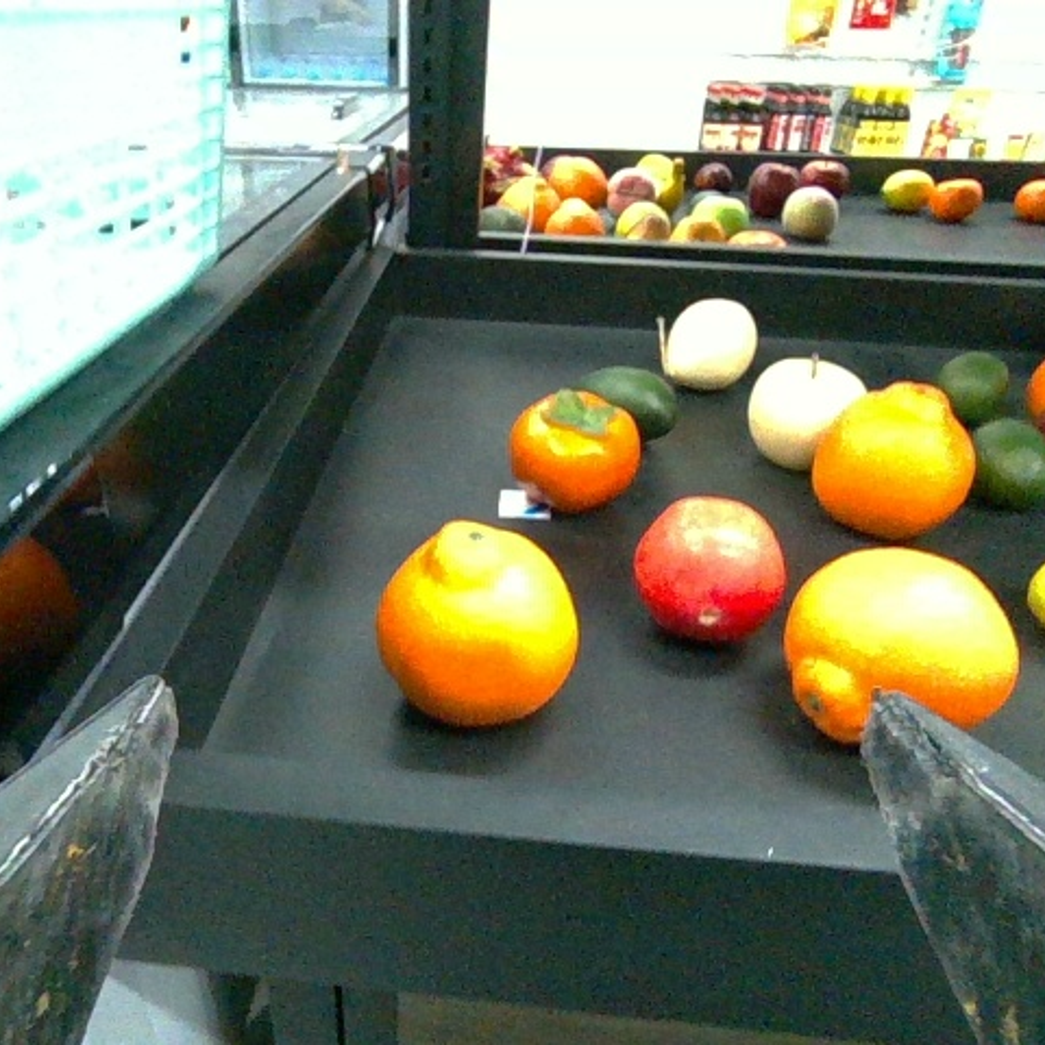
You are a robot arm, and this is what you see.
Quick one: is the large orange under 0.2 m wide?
Yes.
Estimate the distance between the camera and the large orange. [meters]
~0.383 m.
